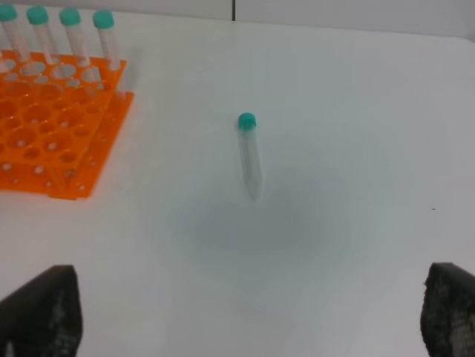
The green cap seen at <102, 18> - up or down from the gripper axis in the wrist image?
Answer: up
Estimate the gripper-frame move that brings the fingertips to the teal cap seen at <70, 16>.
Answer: left 160mm, up 47mm, forward 391mm
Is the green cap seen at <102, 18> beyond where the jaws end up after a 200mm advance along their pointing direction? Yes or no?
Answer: yes
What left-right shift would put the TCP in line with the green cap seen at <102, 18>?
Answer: left 129mm
